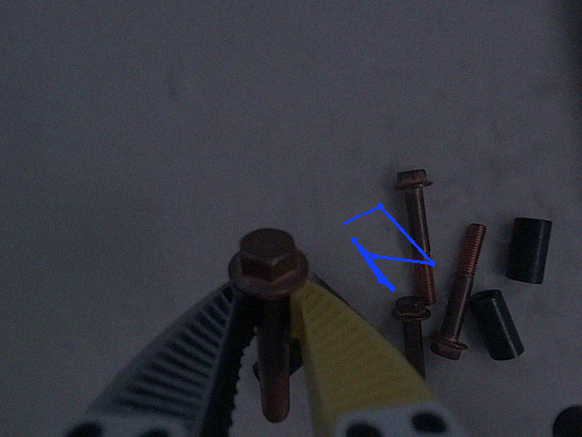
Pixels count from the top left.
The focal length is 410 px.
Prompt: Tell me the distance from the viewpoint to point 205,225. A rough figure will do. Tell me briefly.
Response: It's roughly 244 millimetres from the lens.

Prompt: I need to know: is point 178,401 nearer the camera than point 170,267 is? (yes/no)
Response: yes

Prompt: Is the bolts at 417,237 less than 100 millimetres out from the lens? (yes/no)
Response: no

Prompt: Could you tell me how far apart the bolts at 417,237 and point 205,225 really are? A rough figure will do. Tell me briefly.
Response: The distance is about 122 millimetres.

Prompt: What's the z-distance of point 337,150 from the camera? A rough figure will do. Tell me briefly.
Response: It's roughly 233 millimetres from the lens.

